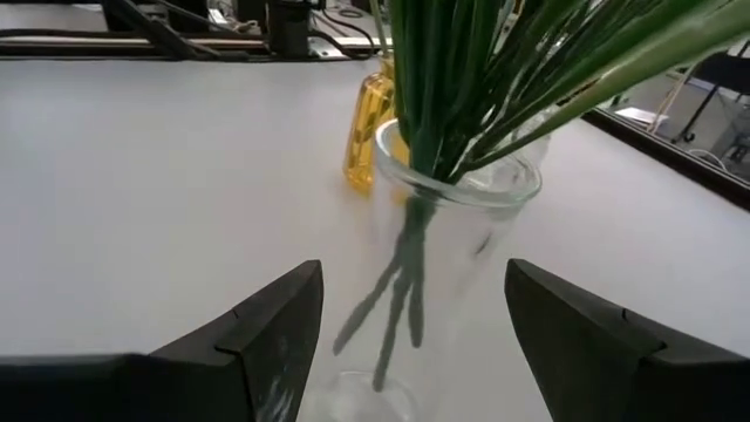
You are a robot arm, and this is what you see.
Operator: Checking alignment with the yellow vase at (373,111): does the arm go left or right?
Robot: left
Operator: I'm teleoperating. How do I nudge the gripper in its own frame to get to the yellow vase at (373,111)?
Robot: Left by 1.6 centimetres; up by 2.7 centimetres; forward by 20.0 centimetres.
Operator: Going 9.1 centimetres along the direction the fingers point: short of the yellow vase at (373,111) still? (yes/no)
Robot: Yes.
